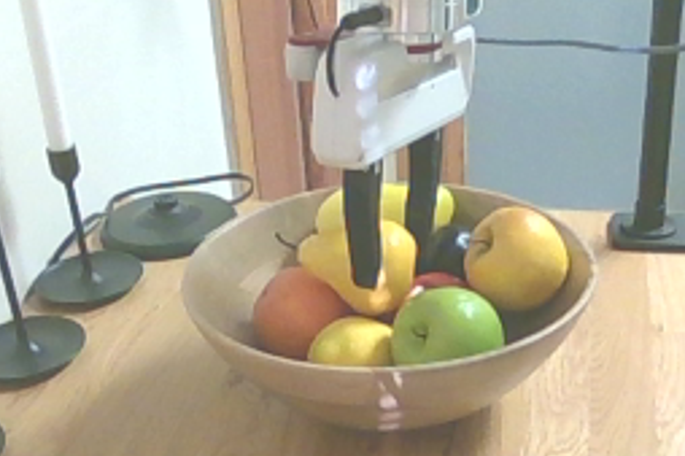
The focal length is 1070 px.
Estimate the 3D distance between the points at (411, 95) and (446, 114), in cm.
7.2
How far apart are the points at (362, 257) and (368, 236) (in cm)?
1.9
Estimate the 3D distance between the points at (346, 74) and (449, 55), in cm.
15.2
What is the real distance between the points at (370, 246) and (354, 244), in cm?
1.3
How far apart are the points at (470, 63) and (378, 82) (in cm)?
15.1
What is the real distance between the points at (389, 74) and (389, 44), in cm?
2.1
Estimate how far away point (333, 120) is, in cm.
67.4
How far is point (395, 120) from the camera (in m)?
0.717
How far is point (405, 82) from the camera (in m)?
0.728
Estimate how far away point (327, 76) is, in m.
0.662
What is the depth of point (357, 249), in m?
0.756
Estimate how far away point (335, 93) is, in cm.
66.9
